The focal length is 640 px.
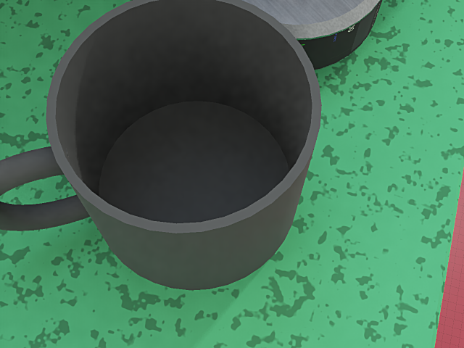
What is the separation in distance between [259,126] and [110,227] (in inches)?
3.94

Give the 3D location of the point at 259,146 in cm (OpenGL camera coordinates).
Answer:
(1.2, 1.2, -27.7)

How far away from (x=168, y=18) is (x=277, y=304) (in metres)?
0.118

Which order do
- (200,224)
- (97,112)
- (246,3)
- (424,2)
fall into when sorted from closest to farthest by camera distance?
(200,224) → (246,3) → (97,112) → (424,2)

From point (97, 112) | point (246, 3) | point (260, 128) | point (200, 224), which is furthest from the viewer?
point (260, 128)

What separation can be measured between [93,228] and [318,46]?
0.398ft

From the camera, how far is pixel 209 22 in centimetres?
23.1

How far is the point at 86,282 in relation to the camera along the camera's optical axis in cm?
25.8

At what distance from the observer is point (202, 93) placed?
0.279 metres

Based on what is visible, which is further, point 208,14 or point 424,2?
point 424,2

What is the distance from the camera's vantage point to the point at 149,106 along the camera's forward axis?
0.279 meters

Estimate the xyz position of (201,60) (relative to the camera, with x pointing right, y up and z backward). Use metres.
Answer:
(-0.012, 0.045, -0.255)

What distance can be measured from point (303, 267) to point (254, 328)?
0.032 metres

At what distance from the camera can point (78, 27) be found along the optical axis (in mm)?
305

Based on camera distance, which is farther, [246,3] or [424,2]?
[424,2]

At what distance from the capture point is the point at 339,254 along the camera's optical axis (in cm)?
26.3

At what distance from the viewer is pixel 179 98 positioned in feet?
0.925

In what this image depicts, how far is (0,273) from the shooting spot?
0.260 meters

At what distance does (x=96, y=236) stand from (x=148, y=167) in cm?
3.6

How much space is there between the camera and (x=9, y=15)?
30.8cm

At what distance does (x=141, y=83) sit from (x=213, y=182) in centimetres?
5.1

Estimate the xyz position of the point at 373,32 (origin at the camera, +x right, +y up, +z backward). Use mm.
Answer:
(67, 67, -305)
